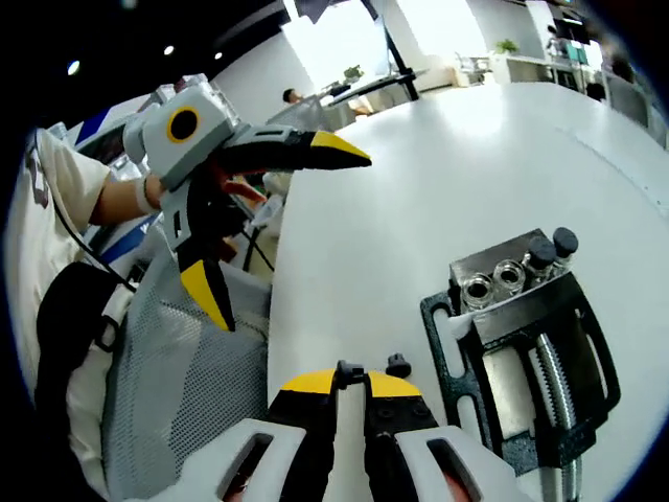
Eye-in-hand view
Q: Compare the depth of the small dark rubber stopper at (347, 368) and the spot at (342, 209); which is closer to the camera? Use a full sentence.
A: Between the small dark rubber stopper at (347, 368) and the spot at (342, 209), the one more in the foreground is the small dark rubber stopper at (347, 368).
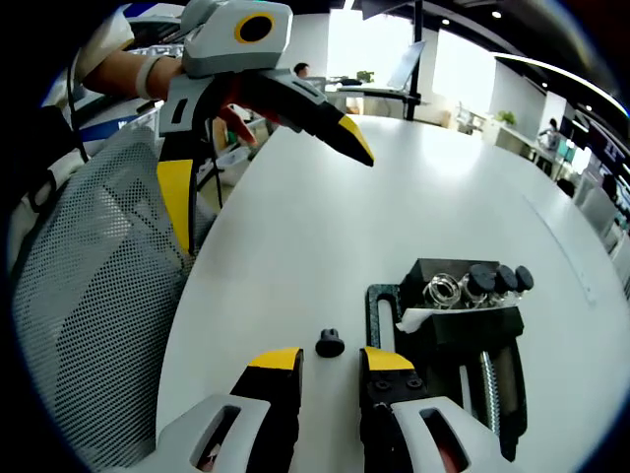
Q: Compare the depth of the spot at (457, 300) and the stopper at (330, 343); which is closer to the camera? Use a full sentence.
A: Between the spot at (457, 300) and the stopper at (330, 343), the one more in the foreground is the spot at (457, 300).
